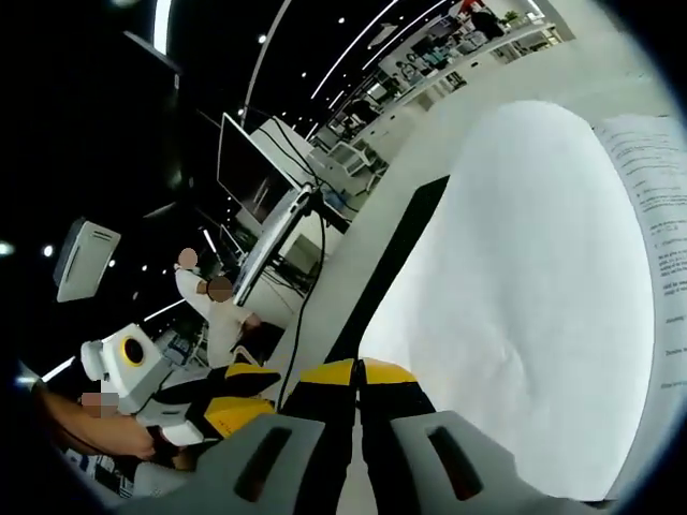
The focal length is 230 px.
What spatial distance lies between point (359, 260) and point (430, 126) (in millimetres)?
506

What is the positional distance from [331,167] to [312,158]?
1.254 feet

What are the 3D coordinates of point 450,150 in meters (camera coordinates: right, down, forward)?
(0.179, -0.205, 0.351)

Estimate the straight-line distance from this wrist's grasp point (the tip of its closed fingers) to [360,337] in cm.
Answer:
10.9

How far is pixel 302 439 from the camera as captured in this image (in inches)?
1.91

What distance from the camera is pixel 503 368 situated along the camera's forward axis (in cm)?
10.0

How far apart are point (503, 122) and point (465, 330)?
1.131ft

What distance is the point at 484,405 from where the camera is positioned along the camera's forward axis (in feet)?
0.308

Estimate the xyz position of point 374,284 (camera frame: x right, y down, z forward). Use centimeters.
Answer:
(2.7, 2.8, 27.9)

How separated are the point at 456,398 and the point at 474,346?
37mm

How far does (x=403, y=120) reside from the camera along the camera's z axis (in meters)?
2.002

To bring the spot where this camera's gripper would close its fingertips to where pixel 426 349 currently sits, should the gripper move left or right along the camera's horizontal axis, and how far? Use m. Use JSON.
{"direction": "right", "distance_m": 0.051}

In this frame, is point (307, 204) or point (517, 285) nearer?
point (517, 285)

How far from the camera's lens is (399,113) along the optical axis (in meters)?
1.968

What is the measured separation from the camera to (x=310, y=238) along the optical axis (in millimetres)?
1944

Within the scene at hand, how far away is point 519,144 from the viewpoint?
0.202 meters

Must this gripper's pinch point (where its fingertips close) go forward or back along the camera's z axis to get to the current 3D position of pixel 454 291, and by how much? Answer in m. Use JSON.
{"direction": "forward", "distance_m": 0.044}

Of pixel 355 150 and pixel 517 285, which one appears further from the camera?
pixel 355 150

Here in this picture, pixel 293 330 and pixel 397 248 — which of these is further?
pixel 293 330

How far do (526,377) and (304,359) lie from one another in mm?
274

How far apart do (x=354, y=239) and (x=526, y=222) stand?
0.321 m

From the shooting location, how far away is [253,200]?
55.2 centimetres

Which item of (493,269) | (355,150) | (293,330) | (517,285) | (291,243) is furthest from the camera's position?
(355,150)

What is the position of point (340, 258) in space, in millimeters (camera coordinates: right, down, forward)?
(-22, -9, 432)

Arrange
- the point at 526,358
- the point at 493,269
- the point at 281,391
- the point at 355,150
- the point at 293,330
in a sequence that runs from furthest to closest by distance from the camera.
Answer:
the point at 355,150 → the point at 293,330 → the point at 281,391 → the point at 493,269 → the point at 526,358

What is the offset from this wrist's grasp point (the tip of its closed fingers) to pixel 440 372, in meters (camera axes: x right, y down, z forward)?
(0.056, 0.013, 0.008)

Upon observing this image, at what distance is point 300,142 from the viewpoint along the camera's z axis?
3948 millimetres
